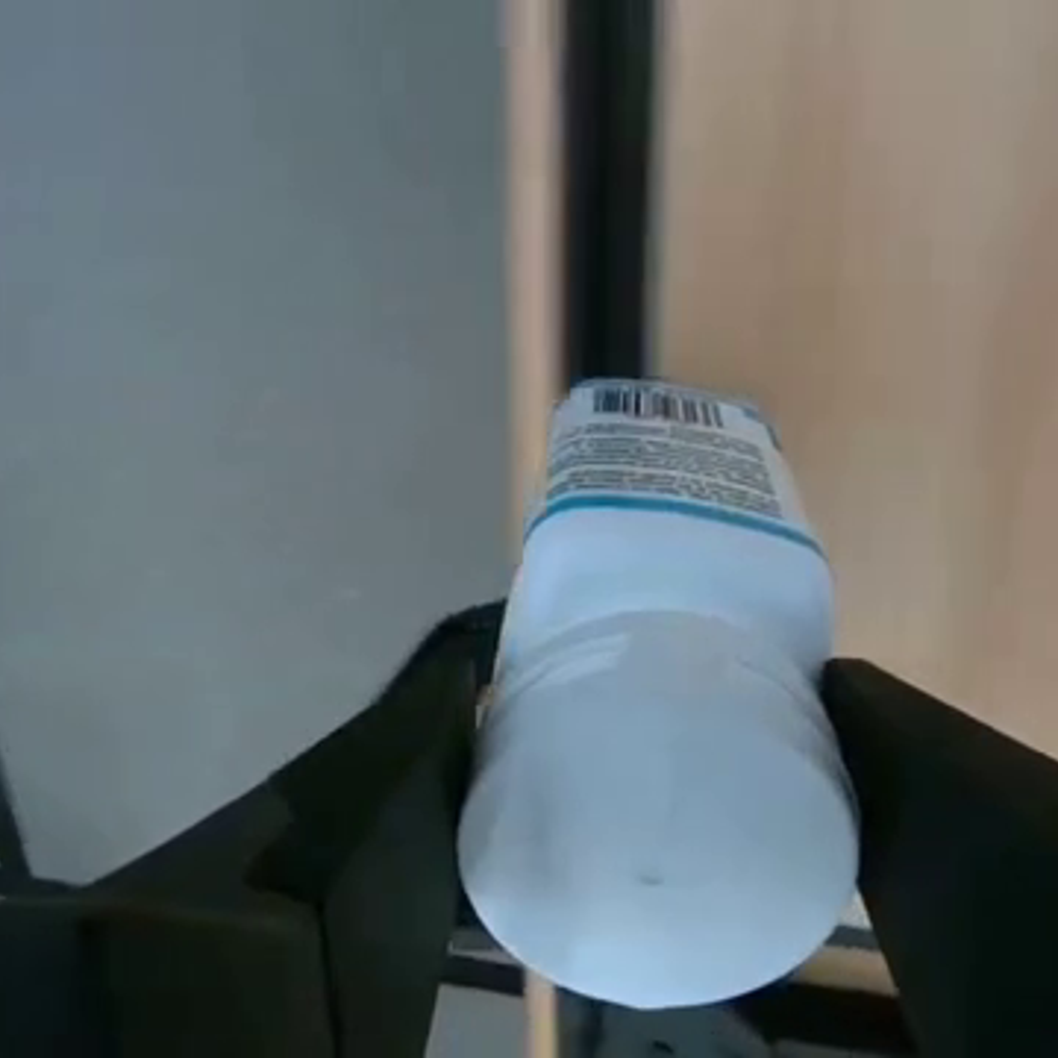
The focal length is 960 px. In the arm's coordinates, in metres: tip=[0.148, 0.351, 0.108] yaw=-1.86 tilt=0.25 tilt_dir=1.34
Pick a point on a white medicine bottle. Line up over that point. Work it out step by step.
White medicine bottle: pixel (656, 677)
Where the gripper would land: (666, 704)
Error right in the picture ≈ 0.002 m
Error up in the picture ≈ 0.014 m
Picture right, in the arm's axes = (cos(yaw), sin(yaw)) = (cos(-1.86), sin(-1.86)) = (-0.285, -0.958)
Picture up, in the arm's axes = (-sin(yaw), cos(yaw)) = (0.958, -0.285)
Move = error right · picture right + error up · picture up = 0.002 · (-0.285, -0.958) + 0.014 · (0.958, -0.285) = (0.013, -0.006) m
Goal = tip + move = (0.148, 0.351) + (0.013, -0.006) = (0.161, 0.345) m
Distance to move = √(0.013² + (-0.006)²) = 0.014 m
Lined up to begin with (within 0.02 m)? 0.014 < 0.02, so yes
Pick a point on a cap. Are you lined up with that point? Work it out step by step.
Cap: pixel (545, 692)
Where the gripper would land: (666, 704)
Error right in the picture ≈ -0.008 m
Error up in the picture ≈ 0.012 m
Picture right, in the arm's axes = (cos(yaw), sin(yaw)) = (cos(-1.86), sin(-1.86)) = (-0.285, -0.958)
Picture up, in the arm's axes = (-sin(yaw), cos(yaw)) = (0.958, -0.285)
Move = error right · picture right + error up · picture up = -0.008 · (-0.285, -0.958) + 0.012 · (0.958, -0.285) = (0.014, 0.004) m
Goal = tip + move = (0.148, 0.351) + (0.014, 0.004) = (0.162, 0.355) m
Distance to move = √(0.014² + 0.004²) = 0.015 m
Lined up (within 0.02 m)? 0.015 < 0.02, so yes
